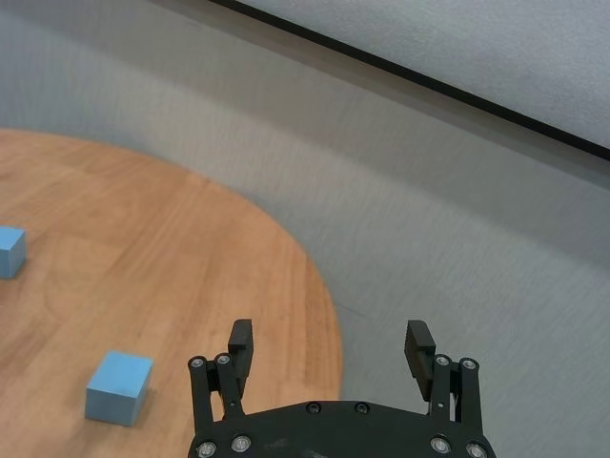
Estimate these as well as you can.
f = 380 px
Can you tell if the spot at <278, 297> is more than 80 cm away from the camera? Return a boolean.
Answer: False
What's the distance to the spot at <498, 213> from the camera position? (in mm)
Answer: 499 mm.
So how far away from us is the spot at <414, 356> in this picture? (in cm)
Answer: 15.2 cm.
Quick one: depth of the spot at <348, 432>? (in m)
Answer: 0.105 m.
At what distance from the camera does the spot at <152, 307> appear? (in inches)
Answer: 13.1 in.
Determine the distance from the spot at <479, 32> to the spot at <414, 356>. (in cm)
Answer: 41.1 cm.
